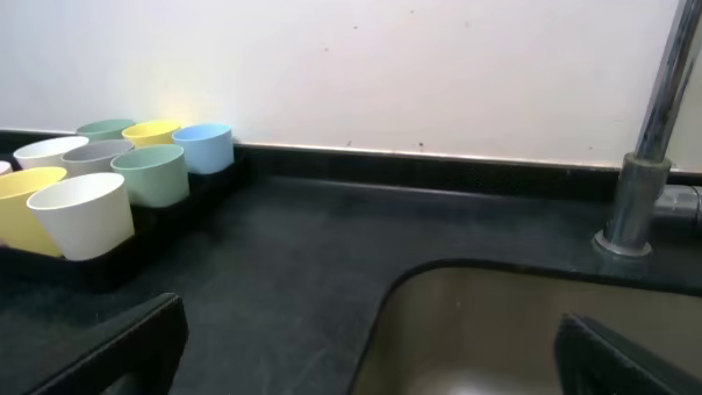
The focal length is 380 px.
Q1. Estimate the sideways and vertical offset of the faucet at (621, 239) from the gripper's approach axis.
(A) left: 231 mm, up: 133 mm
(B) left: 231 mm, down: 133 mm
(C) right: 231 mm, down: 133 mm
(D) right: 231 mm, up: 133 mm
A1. C

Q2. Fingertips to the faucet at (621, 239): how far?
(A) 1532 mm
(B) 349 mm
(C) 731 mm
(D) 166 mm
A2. B

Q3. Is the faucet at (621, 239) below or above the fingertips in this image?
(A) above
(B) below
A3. A

